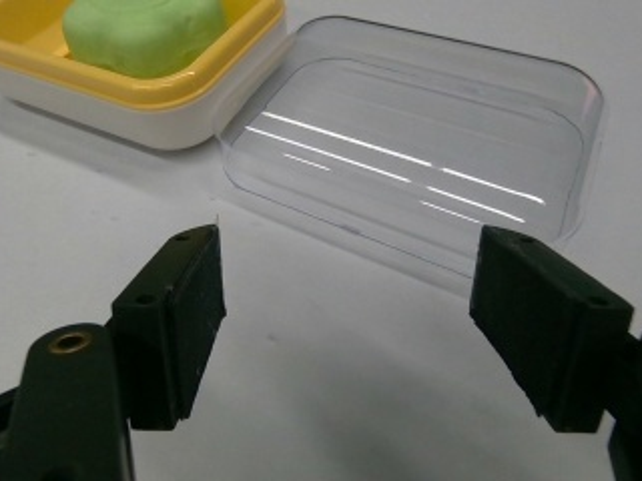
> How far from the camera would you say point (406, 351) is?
13 cm.
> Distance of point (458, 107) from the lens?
19 cm.
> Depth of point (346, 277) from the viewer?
14 cm.
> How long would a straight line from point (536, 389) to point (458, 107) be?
14 cm.
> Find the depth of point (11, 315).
14 cm.
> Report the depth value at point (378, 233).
15 cm.
